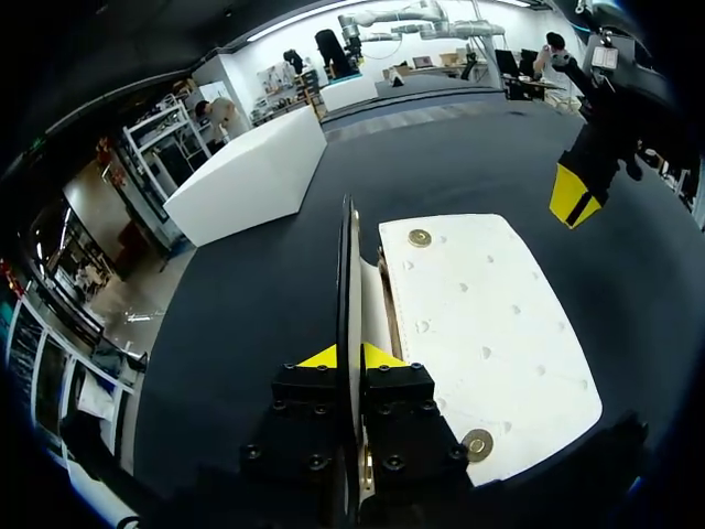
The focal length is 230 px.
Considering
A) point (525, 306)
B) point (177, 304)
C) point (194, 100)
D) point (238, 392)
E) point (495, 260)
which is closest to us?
point (525, 306)

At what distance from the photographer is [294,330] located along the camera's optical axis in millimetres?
251

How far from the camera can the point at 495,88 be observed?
0.848 meters

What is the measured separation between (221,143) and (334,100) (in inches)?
135.63

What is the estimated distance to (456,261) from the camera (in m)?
0.149

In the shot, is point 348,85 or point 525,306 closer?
point 525,306

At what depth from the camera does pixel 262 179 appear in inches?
14.72

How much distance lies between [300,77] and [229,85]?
152.3 cm

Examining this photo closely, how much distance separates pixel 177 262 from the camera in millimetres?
2574

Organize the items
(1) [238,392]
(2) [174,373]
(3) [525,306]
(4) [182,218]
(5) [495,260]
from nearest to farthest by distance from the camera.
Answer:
(3) [525,306] → (5) [495,260] → (1) [238,392] → (2) [174,373] → (4) [182,218]

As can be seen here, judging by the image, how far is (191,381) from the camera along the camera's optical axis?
0.236 m

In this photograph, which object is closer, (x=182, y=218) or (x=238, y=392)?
(x=238, y=392)

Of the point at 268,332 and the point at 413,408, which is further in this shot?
the point at 268,332

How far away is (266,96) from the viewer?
12.630ft

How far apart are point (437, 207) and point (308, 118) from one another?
483 mm

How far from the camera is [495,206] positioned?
0.280 meters

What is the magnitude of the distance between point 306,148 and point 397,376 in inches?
21.84

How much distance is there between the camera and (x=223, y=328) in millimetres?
286

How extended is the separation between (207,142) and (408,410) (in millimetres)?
4562

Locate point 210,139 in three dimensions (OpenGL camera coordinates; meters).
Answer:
(-2.510, 2.187, -3.164)

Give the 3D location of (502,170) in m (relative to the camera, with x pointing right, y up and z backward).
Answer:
(0.271, 0.166, -0.332)

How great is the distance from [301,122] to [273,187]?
0.815ft

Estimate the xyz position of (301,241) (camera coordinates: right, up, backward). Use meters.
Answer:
(-0.080, 0.032, -0.360)
